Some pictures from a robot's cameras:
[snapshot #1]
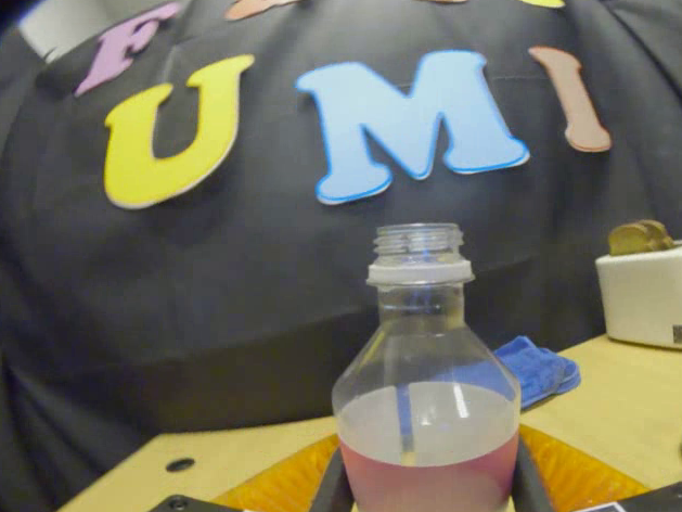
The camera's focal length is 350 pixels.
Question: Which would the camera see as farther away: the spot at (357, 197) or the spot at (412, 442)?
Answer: The spot at (357, 197)

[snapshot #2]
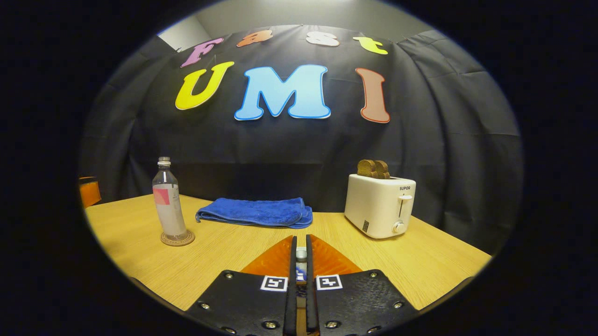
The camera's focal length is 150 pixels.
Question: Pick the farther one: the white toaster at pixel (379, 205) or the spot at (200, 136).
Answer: The spot at (200, 136)

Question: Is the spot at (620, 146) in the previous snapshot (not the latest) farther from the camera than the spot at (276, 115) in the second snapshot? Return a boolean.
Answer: True

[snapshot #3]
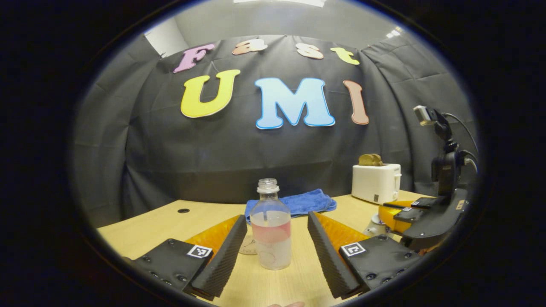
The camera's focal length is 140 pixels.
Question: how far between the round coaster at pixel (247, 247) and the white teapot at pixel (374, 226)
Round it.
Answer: 0.31 m

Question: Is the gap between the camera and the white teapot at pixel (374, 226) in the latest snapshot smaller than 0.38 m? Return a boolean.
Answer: True

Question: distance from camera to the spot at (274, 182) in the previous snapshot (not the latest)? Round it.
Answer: 0.53 m

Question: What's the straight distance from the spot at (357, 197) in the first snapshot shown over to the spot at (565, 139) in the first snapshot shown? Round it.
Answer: 0.46 m

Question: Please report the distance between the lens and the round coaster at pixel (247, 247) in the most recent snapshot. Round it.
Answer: 0.27 m

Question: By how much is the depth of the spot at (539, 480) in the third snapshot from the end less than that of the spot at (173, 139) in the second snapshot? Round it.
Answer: 0.44 m

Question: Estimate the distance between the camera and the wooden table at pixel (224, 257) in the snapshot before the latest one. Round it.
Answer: 0.21 m

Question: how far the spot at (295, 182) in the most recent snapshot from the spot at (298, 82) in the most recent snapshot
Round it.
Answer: 0.60 m

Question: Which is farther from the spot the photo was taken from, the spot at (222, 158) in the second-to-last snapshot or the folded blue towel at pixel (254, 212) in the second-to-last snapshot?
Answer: The spot at (222, 158) in the second-to-last snapshot

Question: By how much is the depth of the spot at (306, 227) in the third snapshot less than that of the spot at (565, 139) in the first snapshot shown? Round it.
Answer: 0.20 m

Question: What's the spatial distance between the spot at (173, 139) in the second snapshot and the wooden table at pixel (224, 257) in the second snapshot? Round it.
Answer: 0.66 m

